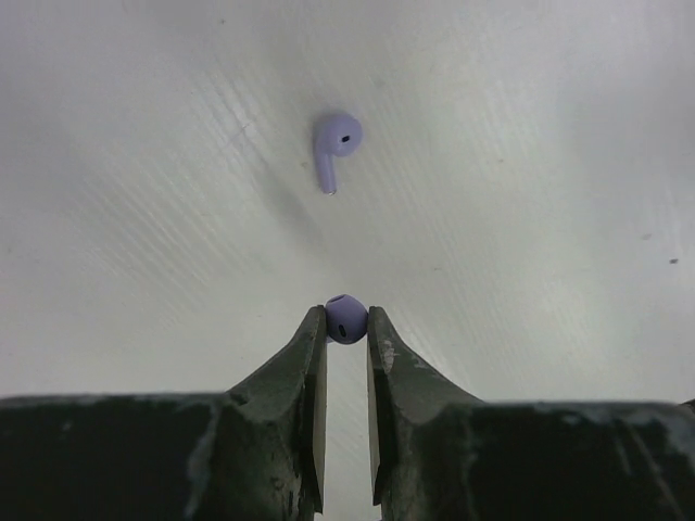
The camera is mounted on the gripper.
Give me the depth of the spot at pixel (440, 38). Use centimeters. Number only.
15.2

Give me the depth of the spot at pixel (528, 275). Use centimeters. Number only.
21.2

Give me the depth of the spot at pixel (114, 203). Use centimeters. Number only.
17.3

Give me the depth of the spot at pixel (547, 226). Use centimeters. Number only.
19.8

Give me the depth of the spot at pixel (283, 334). Use centimeters. Number only.
21.8

